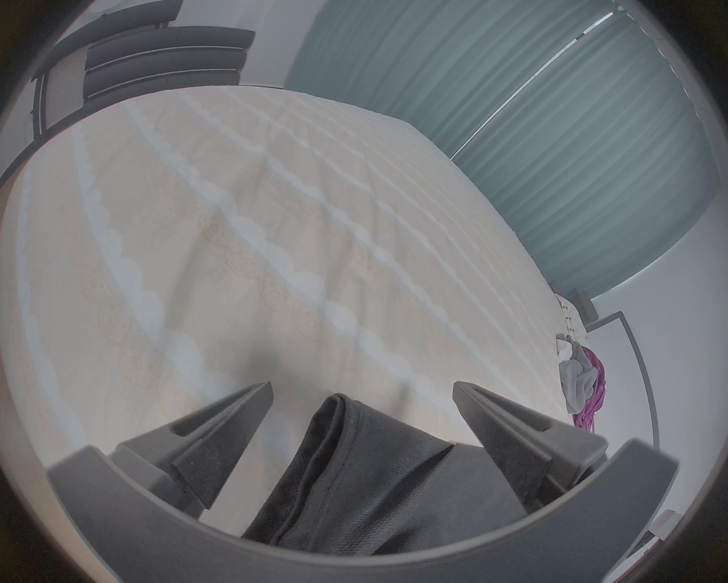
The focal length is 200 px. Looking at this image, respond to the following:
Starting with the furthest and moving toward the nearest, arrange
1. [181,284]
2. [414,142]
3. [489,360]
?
[414,142], [489,360], [181,284]

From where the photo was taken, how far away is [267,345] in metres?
0.097

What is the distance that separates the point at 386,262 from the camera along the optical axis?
0.177 m

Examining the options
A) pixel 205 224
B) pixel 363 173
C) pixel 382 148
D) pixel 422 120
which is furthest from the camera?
pixel 422 120

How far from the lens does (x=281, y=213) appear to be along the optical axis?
14.1 centimetres

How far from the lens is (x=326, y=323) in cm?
12.1

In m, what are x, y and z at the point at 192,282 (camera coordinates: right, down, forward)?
(-0.093, -0.005, 0.086)

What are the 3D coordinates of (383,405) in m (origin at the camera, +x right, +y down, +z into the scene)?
(0.013, 0.072, 0.114)

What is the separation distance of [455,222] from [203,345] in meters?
0.404

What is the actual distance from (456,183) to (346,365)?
73.2 centimetres

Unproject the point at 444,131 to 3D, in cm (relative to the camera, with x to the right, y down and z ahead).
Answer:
(55.6, -110.0, 105.6)

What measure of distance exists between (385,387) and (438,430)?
60 mm

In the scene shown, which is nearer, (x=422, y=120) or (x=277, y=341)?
(x=277, y=341)

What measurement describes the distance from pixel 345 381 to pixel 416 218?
0.230 m

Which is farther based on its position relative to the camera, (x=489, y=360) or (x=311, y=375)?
(x=489, y=360)

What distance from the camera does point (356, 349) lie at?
12.4cm

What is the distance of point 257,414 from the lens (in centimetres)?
7.4

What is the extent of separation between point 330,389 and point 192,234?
0.412 ft

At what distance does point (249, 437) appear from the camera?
0.066m

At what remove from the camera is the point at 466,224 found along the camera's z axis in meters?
0.386

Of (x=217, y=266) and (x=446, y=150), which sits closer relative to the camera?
(x=217, y=266)

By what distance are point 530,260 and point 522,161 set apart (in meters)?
0.720

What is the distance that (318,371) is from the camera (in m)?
0.105
